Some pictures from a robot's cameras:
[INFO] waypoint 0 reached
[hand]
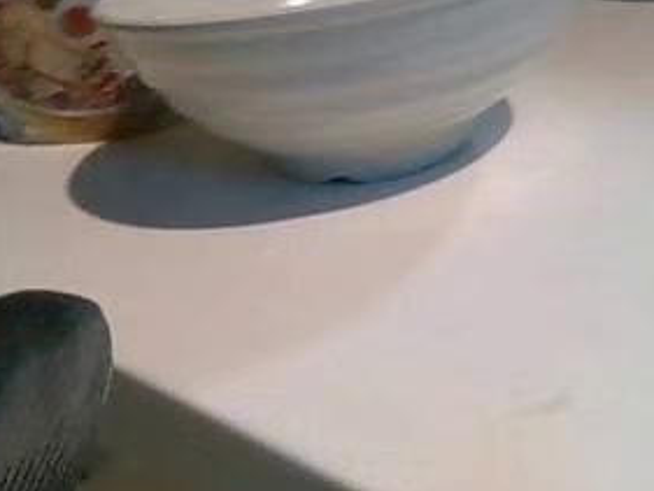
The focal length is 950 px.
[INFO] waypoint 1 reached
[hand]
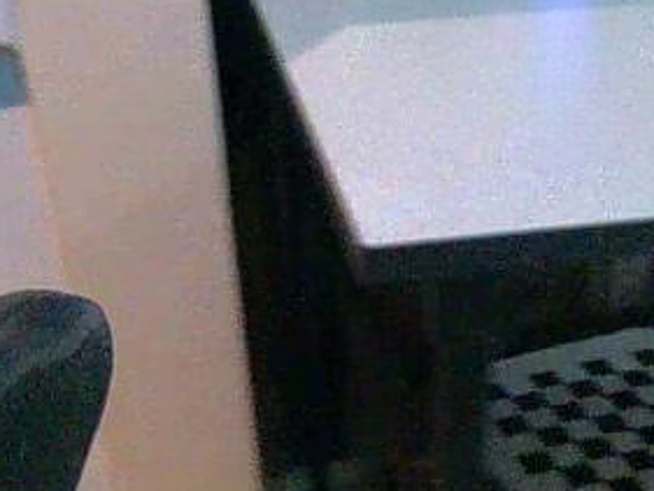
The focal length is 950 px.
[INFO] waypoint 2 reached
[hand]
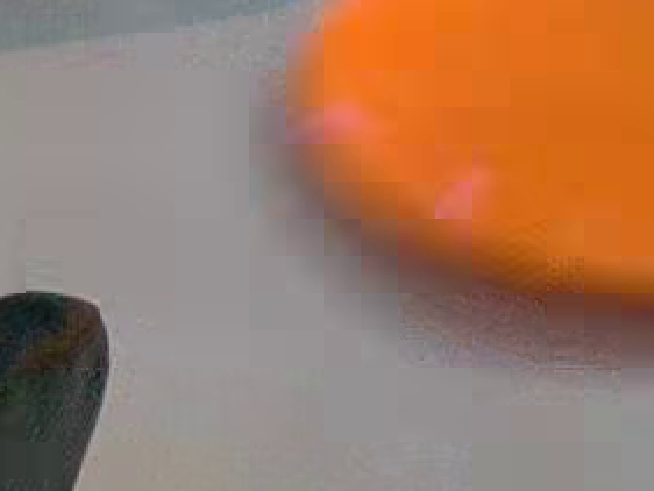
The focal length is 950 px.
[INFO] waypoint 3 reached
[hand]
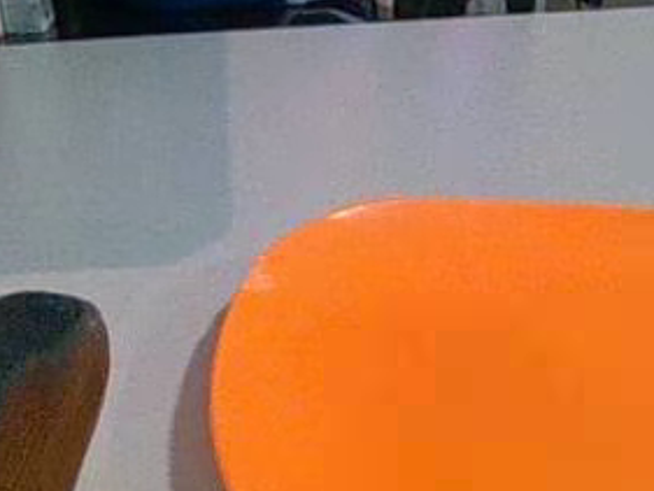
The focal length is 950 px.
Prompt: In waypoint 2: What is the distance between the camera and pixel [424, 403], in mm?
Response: ~177 mm

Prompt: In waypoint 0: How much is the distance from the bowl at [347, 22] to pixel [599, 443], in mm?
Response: ~121 mm

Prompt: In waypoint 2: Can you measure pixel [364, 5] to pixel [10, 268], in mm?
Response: ~157 mm

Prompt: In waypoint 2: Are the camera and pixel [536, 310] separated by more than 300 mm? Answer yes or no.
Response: no

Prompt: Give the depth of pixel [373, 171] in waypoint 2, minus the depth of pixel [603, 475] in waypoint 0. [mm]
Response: 68 mm

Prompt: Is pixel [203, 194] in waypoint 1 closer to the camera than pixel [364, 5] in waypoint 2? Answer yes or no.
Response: no

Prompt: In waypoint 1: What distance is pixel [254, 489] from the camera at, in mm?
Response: ~613 mm

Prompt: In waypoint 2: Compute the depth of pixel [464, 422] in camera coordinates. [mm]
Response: ~171 mm

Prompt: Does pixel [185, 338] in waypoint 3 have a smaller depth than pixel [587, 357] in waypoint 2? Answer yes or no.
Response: no

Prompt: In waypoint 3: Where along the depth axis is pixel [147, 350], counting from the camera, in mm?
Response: ~274 mm

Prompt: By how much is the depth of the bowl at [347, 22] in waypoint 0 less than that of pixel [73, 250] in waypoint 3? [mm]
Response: 108 mm

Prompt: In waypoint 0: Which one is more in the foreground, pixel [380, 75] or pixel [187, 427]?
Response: pixel [187, 427]

